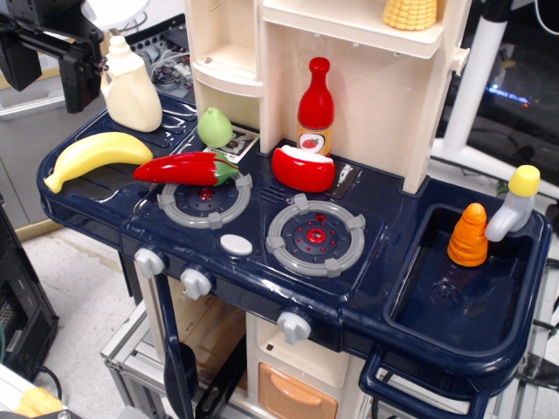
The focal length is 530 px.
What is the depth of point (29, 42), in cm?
37.6
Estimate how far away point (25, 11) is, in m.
0.35
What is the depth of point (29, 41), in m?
0.38
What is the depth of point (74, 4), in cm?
37.2
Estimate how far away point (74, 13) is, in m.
0.37
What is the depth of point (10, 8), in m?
0.35
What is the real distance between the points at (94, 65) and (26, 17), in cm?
5.1
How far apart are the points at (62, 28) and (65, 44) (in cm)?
2.0
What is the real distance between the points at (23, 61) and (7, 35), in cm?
2.7
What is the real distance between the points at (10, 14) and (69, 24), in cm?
3.9
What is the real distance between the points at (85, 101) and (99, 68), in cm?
4.4
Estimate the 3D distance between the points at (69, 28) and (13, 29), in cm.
5.4
